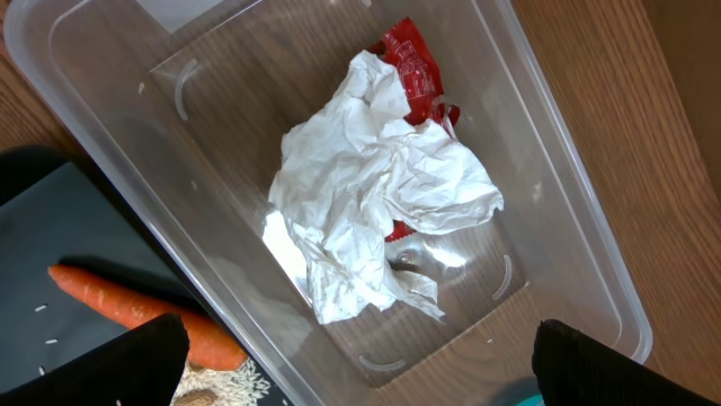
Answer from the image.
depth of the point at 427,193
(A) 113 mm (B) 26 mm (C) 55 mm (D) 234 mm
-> (D) 234 mm
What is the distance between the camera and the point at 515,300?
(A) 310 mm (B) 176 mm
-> (A) 310 mm
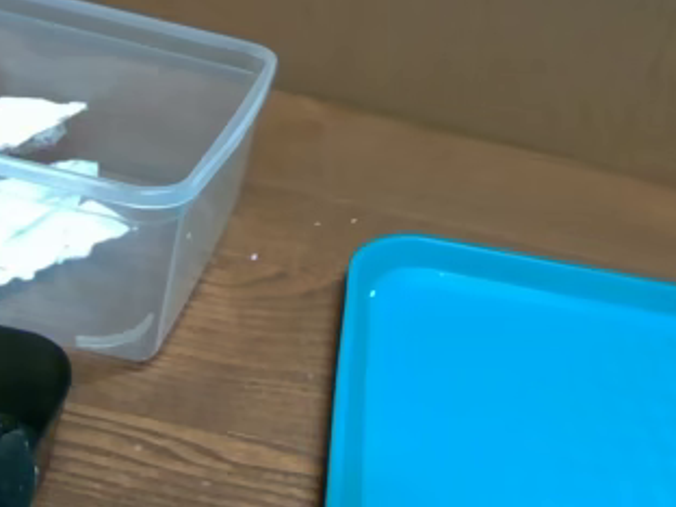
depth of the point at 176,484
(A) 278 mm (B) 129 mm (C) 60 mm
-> (A) 278 mm
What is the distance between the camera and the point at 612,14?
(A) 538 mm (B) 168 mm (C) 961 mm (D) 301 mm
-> (A) 538 mm
